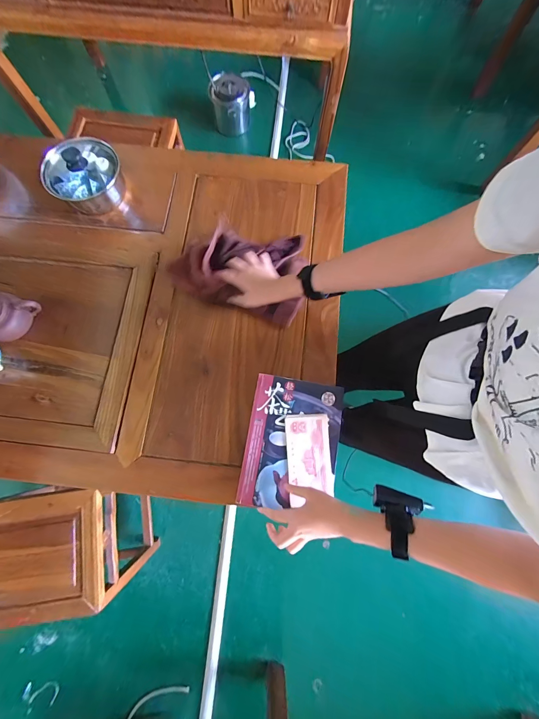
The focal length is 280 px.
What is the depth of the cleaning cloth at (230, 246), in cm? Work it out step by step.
Edges: (169, 265), (303, 265)
Real size ≈ 28.8 cm
Apparent size = 303 − 169 = 134 px
Depth = focal length × real size / apparent size = 280 × 28.8 / 134 = 60.2 cm
